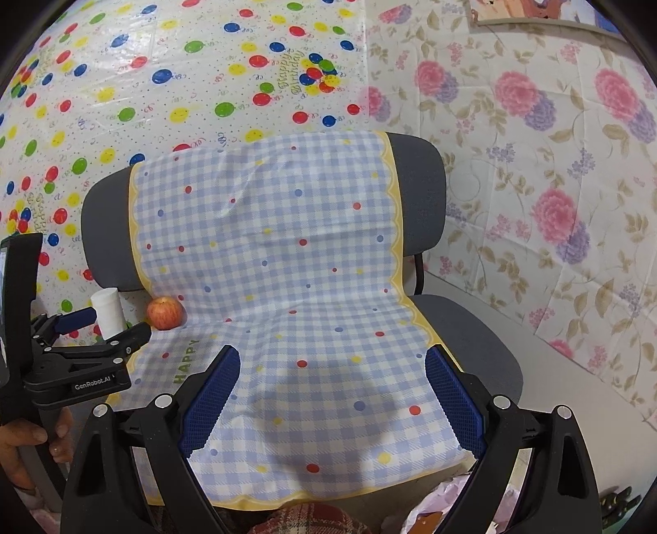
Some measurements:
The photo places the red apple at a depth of 43.8 centimeters.
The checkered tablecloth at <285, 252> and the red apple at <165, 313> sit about 28.5 centimeters from each other.
